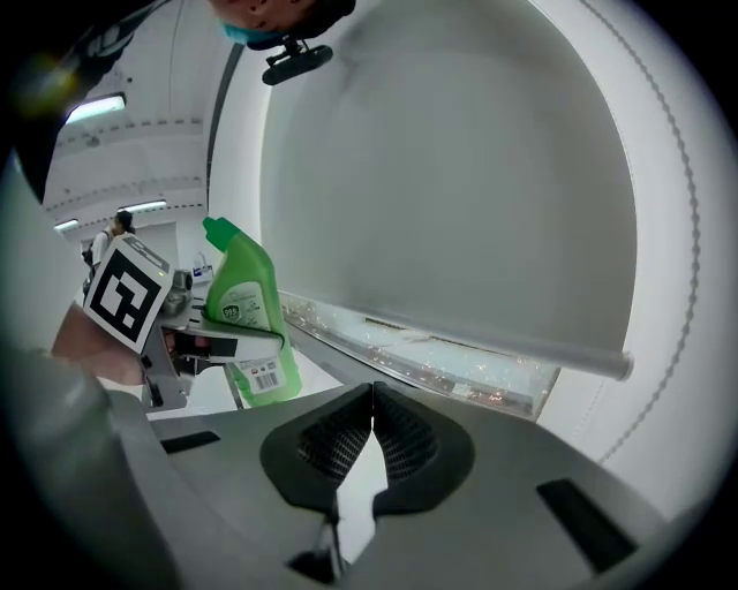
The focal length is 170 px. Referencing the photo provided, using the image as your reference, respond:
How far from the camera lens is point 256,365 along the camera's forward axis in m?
0.17

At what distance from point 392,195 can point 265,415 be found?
8.12 inches

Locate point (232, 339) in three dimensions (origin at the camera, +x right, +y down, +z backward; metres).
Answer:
(-0.128, 0.042, -0.136)

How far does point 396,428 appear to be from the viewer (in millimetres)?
78

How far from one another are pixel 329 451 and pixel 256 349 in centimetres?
13.3

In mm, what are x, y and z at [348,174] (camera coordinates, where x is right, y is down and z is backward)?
(-29, -163, -209)

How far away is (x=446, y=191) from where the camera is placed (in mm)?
132

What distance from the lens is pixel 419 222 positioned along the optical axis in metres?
0.16

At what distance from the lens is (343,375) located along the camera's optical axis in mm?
496

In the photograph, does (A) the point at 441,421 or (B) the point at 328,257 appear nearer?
(A) the point at 441,421

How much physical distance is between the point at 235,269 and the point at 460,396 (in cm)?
48.4

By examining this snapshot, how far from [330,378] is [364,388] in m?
0.51

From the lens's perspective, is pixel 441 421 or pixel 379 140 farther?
pixel 379 140

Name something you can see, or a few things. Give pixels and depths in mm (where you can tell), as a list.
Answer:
- speckled ledge (438, 363)
- white roller blind (461, 209): 128 mm

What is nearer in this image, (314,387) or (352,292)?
(352,292)

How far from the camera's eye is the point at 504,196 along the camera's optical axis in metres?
0.10

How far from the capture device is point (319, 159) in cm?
24.7

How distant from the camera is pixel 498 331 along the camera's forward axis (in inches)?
4.83
